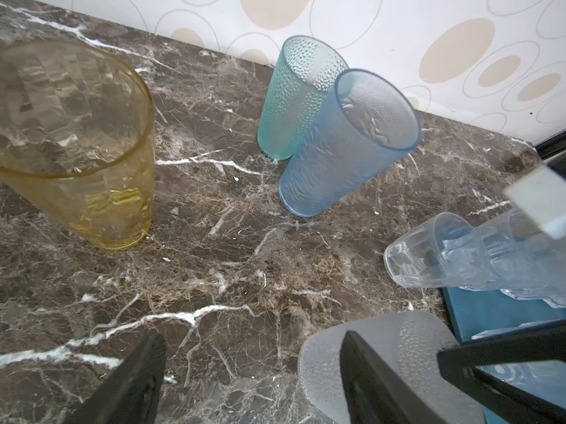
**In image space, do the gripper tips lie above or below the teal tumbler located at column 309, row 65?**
below

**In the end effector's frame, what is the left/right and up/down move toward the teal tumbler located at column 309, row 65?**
right: 6.8 cm, up: 10.4 cm

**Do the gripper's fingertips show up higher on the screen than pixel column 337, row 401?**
yes

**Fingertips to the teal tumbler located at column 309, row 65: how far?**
28.6 cm

